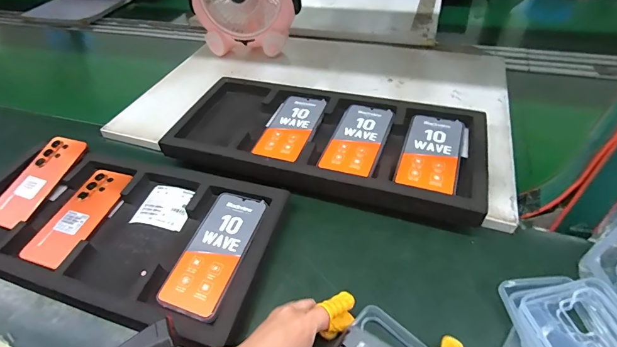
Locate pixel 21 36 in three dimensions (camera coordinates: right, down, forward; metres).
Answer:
(-1.021, -0.486, 1.162)

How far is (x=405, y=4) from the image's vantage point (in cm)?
107.7

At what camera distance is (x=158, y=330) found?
323 mm

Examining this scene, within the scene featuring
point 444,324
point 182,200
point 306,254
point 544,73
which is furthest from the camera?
point 544,73

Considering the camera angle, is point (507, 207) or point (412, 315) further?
point (507, 207)

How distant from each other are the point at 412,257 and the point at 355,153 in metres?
0.169

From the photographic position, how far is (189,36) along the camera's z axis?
3.452ft

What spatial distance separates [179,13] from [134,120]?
890 millimetres

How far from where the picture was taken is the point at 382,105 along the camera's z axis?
61.3 centimetres

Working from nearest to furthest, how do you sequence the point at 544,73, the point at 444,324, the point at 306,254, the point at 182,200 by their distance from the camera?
the point at 444,324, the point at 306,254, the point at 182,200, the point at 544,73

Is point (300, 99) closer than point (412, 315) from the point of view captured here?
No

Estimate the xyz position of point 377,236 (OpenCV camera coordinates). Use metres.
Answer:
(0.089, 0.083, 0.473)

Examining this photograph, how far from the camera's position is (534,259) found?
17.36 inches

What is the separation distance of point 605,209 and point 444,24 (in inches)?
30.71

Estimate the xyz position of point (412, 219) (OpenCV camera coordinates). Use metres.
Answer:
(0.138, 0.062, 0.485)

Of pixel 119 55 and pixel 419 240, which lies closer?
pixel 419 240

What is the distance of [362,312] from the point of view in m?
0.393

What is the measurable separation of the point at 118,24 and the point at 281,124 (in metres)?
0.866

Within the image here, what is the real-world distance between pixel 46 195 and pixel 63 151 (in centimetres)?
8.3

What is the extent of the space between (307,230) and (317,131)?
183 millimetres

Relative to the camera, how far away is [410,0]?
3.538ft

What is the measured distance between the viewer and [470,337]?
0.380 meters

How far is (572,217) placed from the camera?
1.467ft
